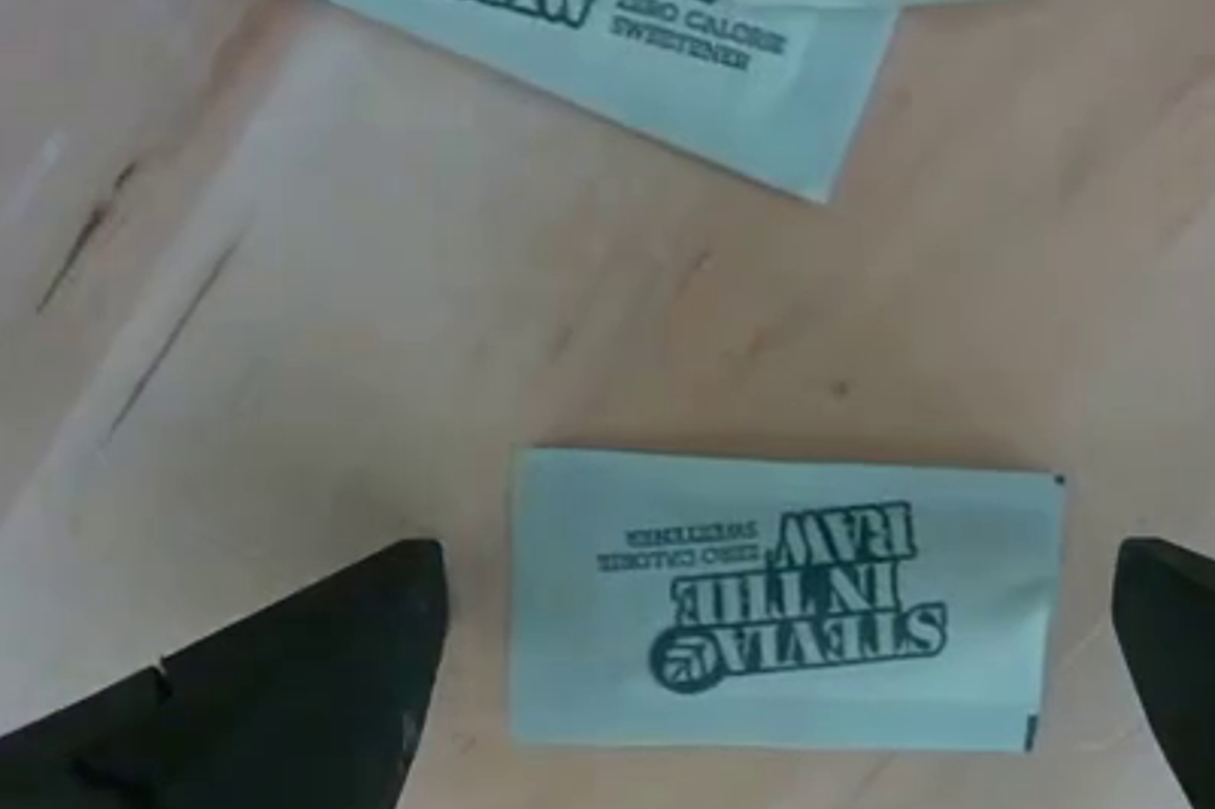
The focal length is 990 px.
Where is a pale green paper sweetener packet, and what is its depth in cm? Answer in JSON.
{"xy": [783, 607], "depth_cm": 11.4}
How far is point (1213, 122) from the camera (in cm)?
11.0
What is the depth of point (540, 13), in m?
0.101
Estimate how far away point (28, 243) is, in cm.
10.1
